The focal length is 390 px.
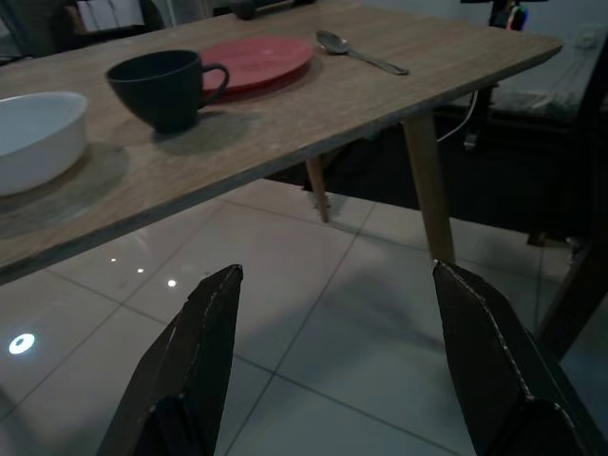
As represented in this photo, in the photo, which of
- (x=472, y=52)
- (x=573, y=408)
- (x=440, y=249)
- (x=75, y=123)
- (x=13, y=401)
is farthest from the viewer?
(x=13, y=401)

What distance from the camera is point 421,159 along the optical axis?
63.1 cm

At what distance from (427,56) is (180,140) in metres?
0.344

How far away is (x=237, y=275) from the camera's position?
4.11 inches

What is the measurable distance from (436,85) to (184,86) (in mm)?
277

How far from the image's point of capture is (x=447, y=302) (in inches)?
3.93

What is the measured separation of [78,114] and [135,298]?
90.9cm

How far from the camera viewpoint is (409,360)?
946mm

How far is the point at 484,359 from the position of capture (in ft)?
0.262

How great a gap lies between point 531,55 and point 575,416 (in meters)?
0.538

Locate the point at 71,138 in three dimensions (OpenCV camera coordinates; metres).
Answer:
(-0.232, -0.086, 0.372)

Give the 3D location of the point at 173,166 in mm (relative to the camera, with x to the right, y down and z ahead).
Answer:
(-134, -59, 374)

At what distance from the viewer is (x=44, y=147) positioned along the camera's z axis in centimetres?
34.2

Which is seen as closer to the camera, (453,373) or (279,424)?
(453,373)

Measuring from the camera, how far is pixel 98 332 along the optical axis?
1089 mm

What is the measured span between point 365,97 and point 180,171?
0.733ft

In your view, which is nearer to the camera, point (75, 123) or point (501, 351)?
point (501, 351)

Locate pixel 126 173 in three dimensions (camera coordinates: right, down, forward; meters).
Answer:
(-0.179, -0.053, 0.374)

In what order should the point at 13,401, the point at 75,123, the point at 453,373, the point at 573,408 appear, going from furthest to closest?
the point at 13,401, the point at 75,123, the point at 453,373, the point at 573,408

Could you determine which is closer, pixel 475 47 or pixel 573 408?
pixel 573 408

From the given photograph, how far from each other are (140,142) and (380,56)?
13.59 inches

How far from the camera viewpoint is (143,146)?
16.30 inches

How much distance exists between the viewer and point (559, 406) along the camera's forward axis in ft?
0.207
